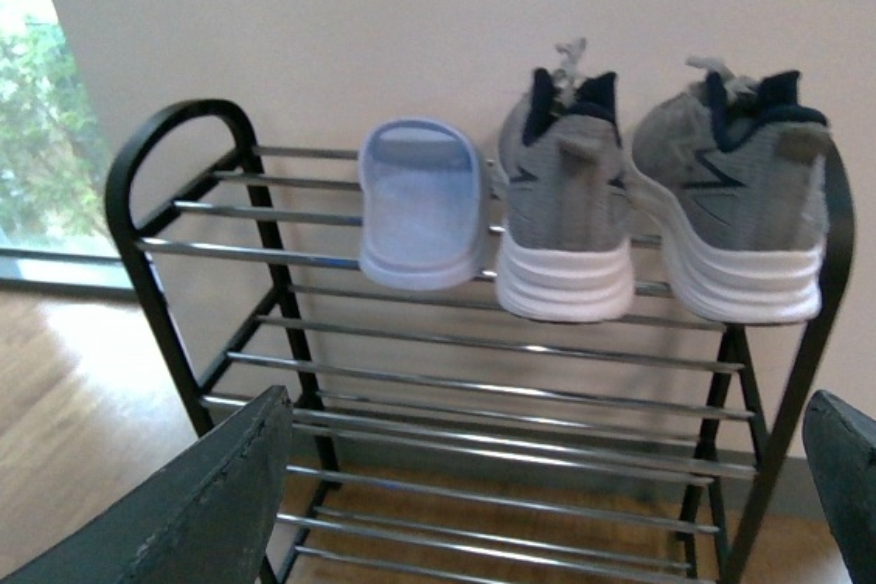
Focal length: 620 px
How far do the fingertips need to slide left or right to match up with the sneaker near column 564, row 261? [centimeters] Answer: right: 2.9cm
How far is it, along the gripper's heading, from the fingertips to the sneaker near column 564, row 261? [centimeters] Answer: about 23.1cm
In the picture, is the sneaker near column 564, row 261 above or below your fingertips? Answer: above
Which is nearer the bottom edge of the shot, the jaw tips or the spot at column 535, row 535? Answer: the spot at column 535, row 535
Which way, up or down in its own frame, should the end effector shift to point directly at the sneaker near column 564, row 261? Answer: down
